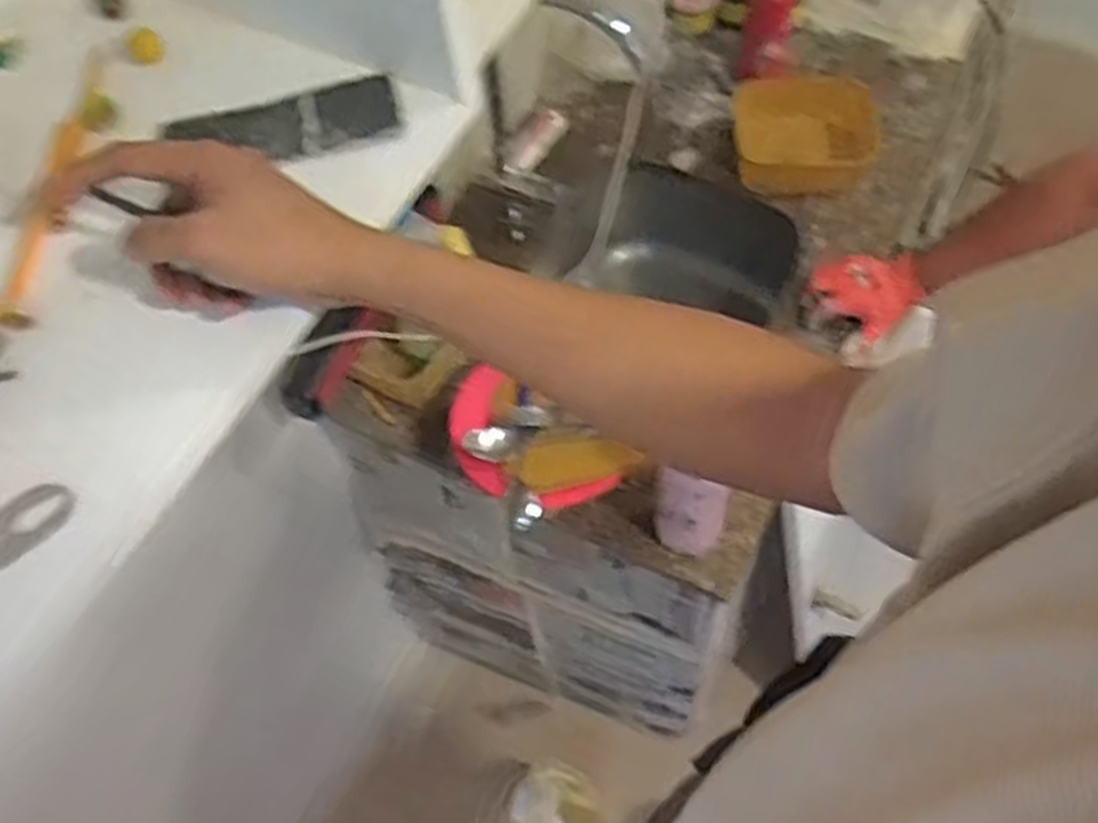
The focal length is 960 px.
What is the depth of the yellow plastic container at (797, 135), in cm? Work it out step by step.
Endpoints: (732, 135), (880, 135)
True size ≈ 21.1 cm
Apparent size = 880 − 732 = 148 px
Depth = focal length × true size ÷ apparent size = 960 × 21.1 ÷ 148 = 136.9 cm
